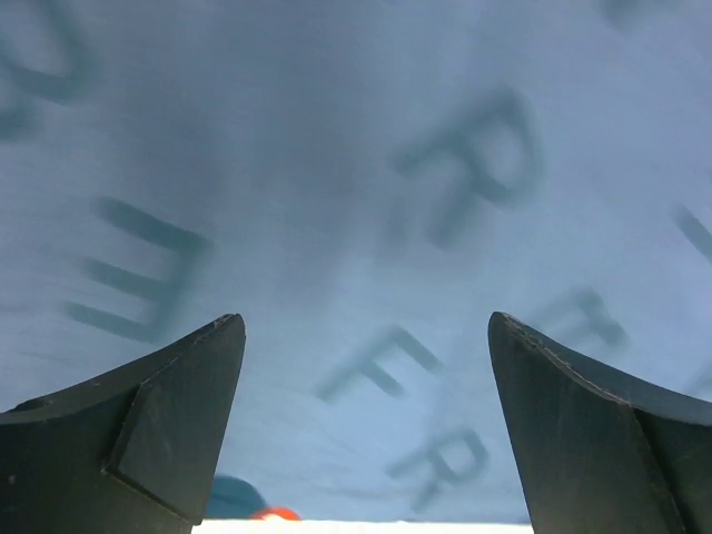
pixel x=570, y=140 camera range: 18 cm.
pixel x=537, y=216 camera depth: 20 cm.
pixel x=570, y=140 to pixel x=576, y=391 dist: 13 cm.
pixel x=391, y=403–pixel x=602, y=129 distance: 16 cm.
